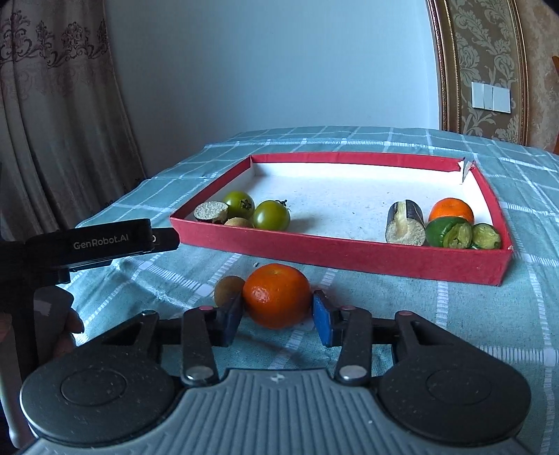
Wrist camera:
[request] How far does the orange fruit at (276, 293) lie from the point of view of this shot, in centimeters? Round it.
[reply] about 12 centimeters
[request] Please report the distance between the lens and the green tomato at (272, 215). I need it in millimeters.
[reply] about 234 millimeters
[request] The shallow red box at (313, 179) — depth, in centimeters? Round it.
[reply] about 35 centimeters
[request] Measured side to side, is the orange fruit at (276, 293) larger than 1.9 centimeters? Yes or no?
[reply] yes
